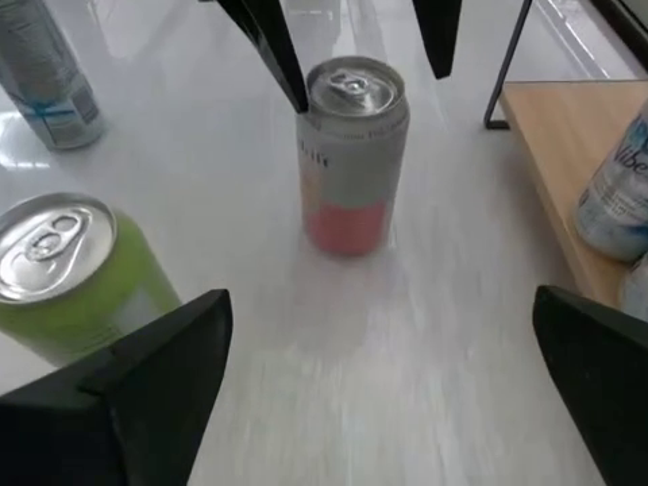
lateral offset of the silver lid located at x=43, y=247 from the gripper fingers (inches)? Number only. Use signs: + is left.
+5
move needed by the fingertips to reach the tall can located at x=353, y=127, gripper frame
Measure in inches. Number only. Use signs: + is left and down and forward.
[+0, -1, +6]
whats the distance gripper tips -> the Sanzo can located at x=74, y=288
Measure in inches. Number only.
5
